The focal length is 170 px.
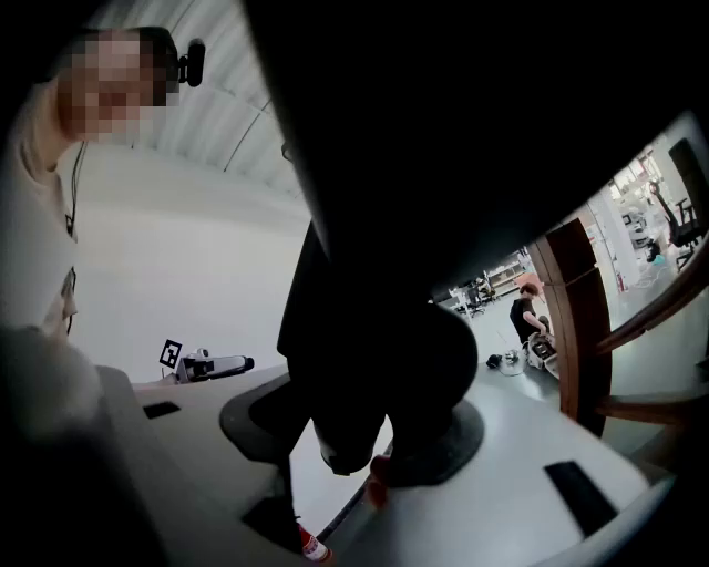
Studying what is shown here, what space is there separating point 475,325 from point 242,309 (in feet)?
18.24

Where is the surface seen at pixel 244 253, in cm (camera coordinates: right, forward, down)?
(-66.1, 88.9, -17.0)

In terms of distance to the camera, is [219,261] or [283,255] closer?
[219,261]

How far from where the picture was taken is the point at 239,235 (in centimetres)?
90.0

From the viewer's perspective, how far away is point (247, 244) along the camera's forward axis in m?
0.93

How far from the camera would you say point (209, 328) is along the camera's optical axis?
59.7 cm

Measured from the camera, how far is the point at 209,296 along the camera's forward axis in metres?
0.65

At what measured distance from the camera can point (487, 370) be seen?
5.350 feet

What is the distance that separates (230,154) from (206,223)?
599mm

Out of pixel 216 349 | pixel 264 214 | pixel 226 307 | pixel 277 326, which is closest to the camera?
pixel 216 349

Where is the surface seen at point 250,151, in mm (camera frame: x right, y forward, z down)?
(-758, 920, -953)

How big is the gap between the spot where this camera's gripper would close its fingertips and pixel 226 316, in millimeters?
847

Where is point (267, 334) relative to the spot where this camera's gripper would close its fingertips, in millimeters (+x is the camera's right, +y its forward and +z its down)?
(-460, 708, 235)

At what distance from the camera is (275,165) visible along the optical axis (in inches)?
44.78

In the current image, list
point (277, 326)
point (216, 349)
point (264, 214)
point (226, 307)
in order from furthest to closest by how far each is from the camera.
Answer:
1. point (264, 214)
2. point (277, 326)
3. point (226, 307)
4. point (216, 349)

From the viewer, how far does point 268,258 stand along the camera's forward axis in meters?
1.03

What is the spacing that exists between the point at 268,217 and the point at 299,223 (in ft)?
1.06

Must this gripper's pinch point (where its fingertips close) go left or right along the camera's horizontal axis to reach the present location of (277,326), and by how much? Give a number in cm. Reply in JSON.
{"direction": "left", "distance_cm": 43.2}

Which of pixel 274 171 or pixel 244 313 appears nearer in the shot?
pixel 244 313

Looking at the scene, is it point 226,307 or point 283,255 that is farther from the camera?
point 283,255

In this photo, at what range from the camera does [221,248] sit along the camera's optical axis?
0.77 meters

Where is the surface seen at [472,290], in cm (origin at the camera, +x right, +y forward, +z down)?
(419.9, 524.7, 33.5)

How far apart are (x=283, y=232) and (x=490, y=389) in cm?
252.8

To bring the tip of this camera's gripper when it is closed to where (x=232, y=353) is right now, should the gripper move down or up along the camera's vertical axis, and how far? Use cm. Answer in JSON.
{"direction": "down", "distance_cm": 28.1}

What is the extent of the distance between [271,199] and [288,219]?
22.8 cm

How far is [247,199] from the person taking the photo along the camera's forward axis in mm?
1045

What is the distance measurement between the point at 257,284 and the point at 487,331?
471.0 cm
